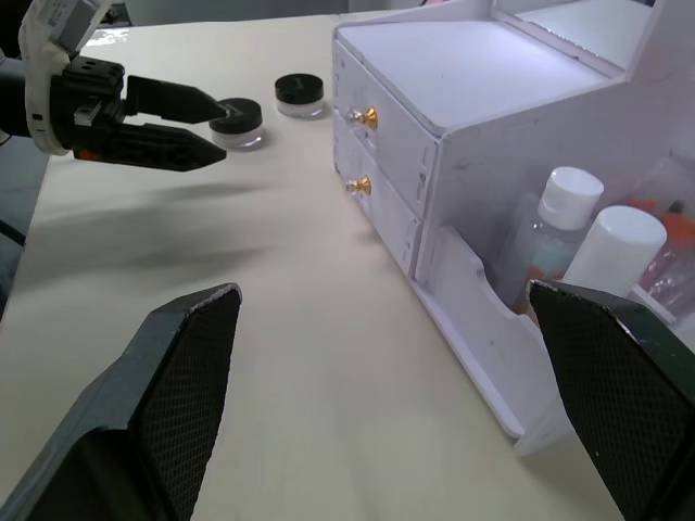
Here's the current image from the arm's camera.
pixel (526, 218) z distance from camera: 21.2 centimeters
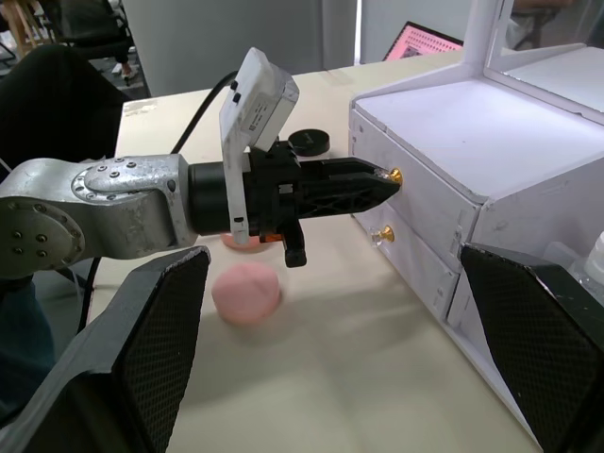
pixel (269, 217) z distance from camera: 22.8 centimeters
